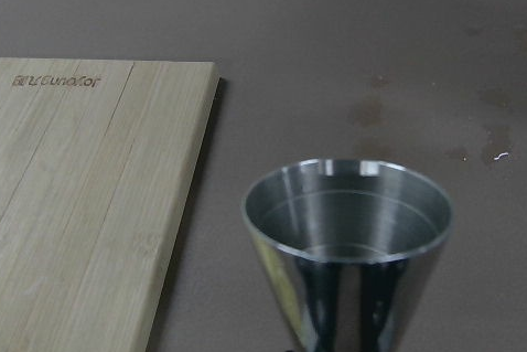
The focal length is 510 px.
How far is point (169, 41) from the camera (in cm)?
42.8
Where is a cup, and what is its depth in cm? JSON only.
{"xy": [348, 233], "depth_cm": 14.4}
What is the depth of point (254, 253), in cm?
30.7
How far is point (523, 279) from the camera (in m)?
0.283
